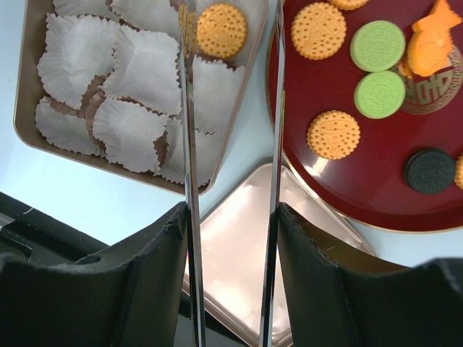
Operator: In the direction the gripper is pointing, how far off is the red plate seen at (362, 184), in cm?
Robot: 9.6 cm
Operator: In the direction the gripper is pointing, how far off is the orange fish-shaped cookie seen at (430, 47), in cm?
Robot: 15.7 cm
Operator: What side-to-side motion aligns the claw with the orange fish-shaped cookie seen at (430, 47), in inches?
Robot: Right by 6.7 in
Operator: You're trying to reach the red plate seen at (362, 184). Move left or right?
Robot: Right
